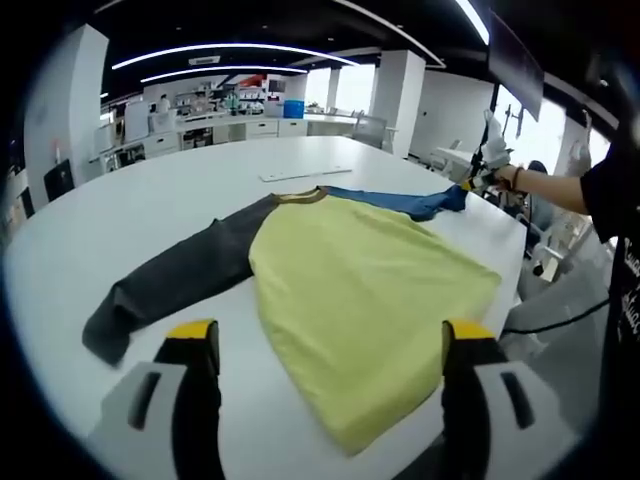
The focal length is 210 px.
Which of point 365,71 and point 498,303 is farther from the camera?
point 365,71

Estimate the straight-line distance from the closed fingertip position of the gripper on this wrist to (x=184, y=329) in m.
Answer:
0.08

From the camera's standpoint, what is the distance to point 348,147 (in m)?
0.98

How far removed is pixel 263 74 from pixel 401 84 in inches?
175.20

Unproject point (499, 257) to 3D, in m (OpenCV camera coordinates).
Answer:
(0.388, 0.050, 0.362)

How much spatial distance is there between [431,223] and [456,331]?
399mm

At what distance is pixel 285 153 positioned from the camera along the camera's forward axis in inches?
29.79

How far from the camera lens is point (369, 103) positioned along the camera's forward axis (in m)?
4.71

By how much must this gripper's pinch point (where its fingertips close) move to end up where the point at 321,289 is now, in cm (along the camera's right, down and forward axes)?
(-0.6, 1.5, 12.7)

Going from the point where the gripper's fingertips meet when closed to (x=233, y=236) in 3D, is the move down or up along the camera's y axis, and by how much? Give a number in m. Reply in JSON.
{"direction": "up", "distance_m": 0.049}

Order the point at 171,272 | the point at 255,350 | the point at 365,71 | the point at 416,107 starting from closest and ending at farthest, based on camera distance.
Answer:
the point at 255,350 → the point at 171,272 → the point at 416,107 → the point at 365,71

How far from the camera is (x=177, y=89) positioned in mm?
3843

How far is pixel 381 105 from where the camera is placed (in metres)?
3.91

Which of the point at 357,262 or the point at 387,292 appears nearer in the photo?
the point at 387,292

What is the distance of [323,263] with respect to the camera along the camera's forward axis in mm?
288

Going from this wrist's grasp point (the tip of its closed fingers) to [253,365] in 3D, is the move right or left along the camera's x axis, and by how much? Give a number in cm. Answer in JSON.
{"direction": "left", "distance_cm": 6.9}

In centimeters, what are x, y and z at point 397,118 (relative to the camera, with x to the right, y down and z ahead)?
(142.2, -241.2, 371.8)

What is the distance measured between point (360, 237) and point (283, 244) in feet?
0.42

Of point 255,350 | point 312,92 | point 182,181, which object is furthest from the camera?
point 312,92

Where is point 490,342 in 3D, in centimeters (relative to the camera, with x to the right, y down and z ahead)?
(7.6, 5.0, 6.7)

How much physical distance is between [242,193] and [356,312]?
1.195 ft

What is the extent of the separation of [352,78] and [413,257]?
6.46 metres

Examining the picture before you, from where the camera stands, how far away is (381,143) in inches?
104.60

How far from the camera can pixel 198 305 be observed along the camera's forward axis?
0.673 ft

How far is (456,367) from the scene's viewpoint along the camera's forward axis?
0.205ft

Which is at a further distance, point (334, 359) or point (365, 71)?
point (365, 71)

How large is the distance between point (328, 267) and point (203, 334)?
0.21 metres
